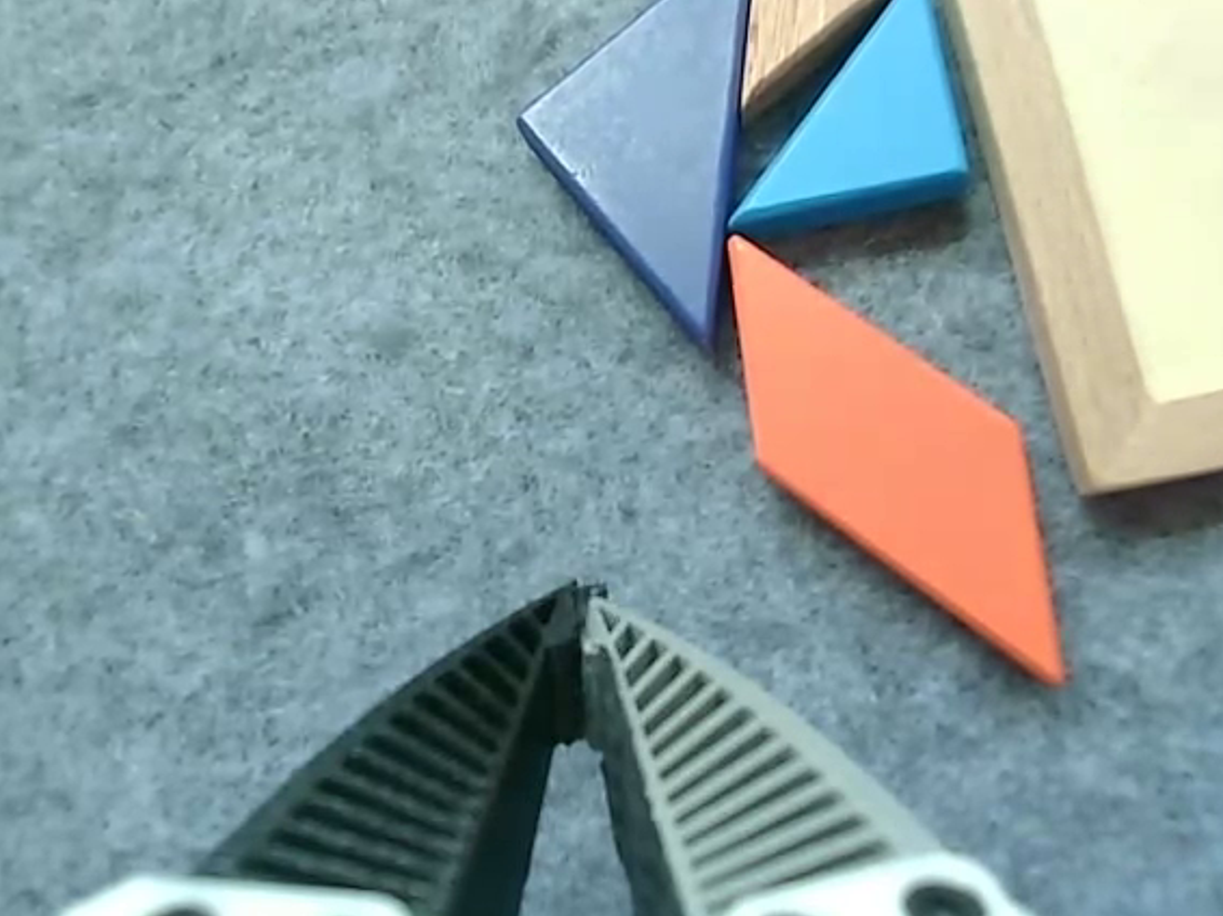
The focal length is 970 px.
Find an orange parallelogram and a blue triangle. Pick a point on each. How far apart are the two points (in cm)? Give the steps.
Orange parallelogram: at (865, 430), depth ≈ 13.3 cm
Blue triangle: at (634, 132), depth ≈ 14.6 cm
Offset in the image plane ≈ 5.5 cm
Depth offset = 14.6 - 13.3 = 1.3 cm
Total distance = √(offset in the image plane² + depth offset²) = √(5.5² + 1.3²) = 5.7 cm
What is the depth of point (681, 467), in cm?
14.7
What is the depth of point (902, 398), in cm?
13.3
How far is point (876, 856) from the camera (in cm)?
8.0
